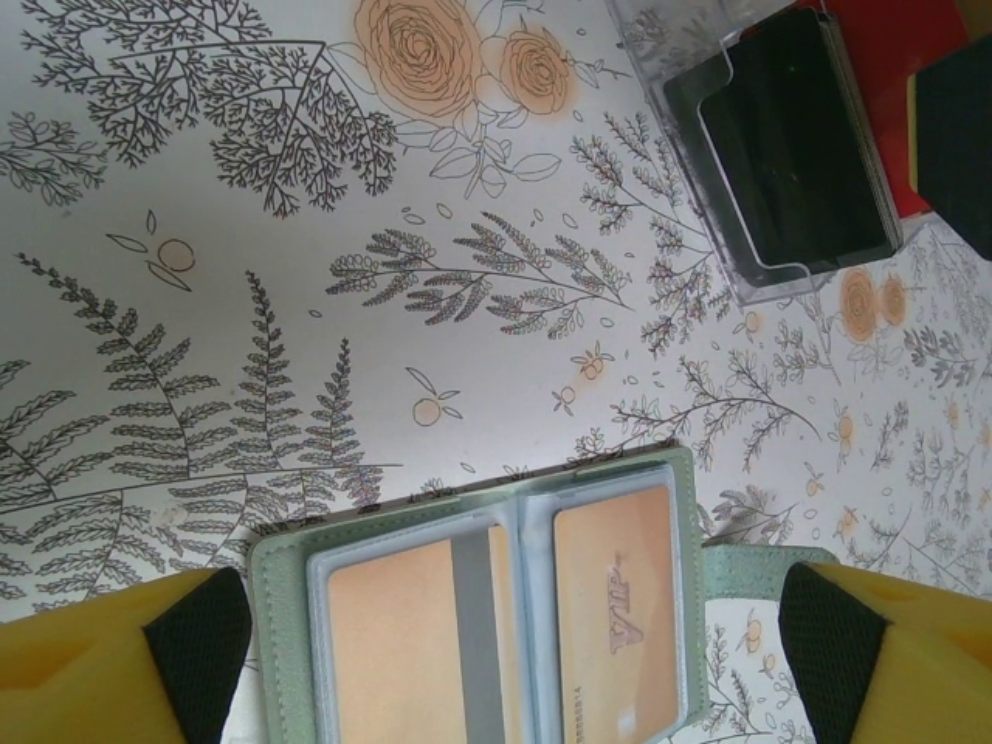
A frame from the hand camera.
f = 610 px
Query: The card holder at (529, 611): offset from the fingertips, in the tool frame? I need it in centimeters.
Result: 0.6 centimeters right / 7.1 centimeters down / 6.1 centimeters forward
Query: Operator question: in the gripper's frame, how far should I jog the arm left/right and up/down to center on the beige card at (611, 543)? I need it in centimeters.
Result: 3.4 centimeters right / 6.4 centimeters down
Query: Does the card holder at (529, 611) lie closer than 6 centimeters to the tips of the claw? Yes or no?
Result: no
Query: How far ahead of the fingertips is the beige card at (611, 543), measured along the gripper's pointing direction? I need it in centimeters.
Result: 8.4 centimeters
